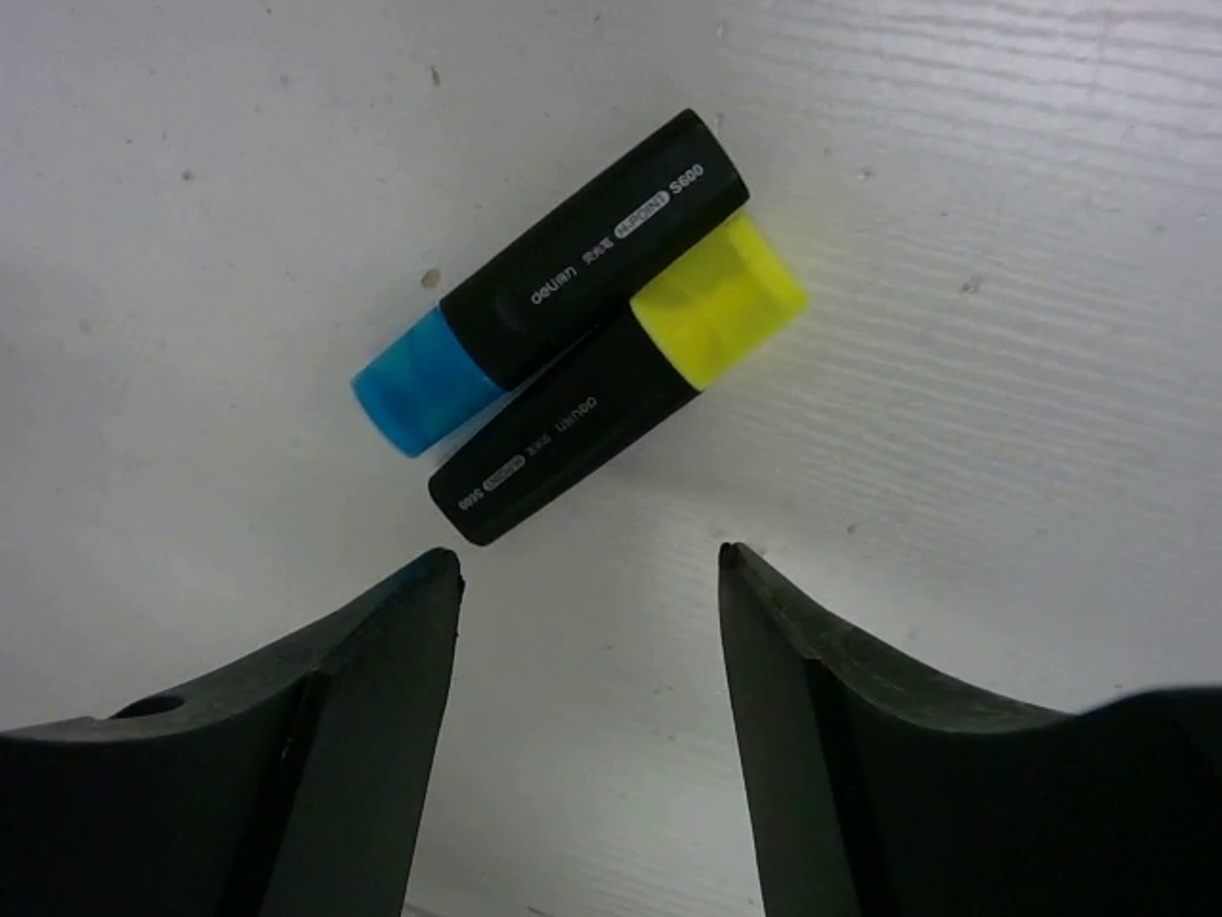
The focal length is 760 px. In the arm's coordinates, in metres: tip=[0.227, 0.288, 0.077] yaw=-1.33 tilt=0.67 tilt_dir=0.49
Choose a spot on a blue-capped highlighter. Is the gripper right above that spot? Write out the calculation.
Blue-capped highlighter: pixel (554, 287)
Where the gripper would land: (631, 495)
Gap right in the image ≈ -0.013 m
Gap up in the image ≈ 0.053 m
Image right, in the arm's axes = (cos(yaw), sin(yaw)) = (cos(-1.33), sin(-1.33)) = (0.238, -0.971)
Image up, in the arm's axes = (-sin(yaw), cos(yaw)) = (0.971, 0.238)
Move = gap right × image right + gap up × image up = -0.013 × (0.238, -0.971) + 0.053 × (0.971, 0.238) = (0.048, 0.025) m
Target = tip + move = (0.227, 0.288) + (0.048, 0.025) = (0.275, 0.313) m
Length of the move = √(0.048² + 0.025²) = 0.054 m
Lined up (within 0.02 m)? 0.054 ≥ 0.02, so no
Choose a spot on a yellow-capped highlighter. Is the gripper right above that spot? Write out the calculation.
Yellow-capped highlighter: pixel (611, 392)
Where the gripper would land: (631, 495)
Gap right in the image ≈ -0.001 m
Gap up in the image ≈ 0.029 m
Image right, in the arm's axes = (cos(yaw), sin(yaw)) = (cos(-1.33), sin(-1.33)) = (0.238, -0.971)
Image up, in the arm's axes = (-sin(yaw), cos(yaw)) = (0.971, 0.238)
Move = gap right × image right + gap up × image up = -0.001 × (0.238, -0.971) + 0.029 × (0.971, 0.238) = (0.028, 0.008) m
Target = tip + move = (0.227, 0.288) + (0.028, 0.008) = (0.255, 0.296) m
Length of the move = √(0.028² + 0.008²) = 0.029 m
Lined up (within 0.02 m)? 0.029 ≥ 0.02, so no
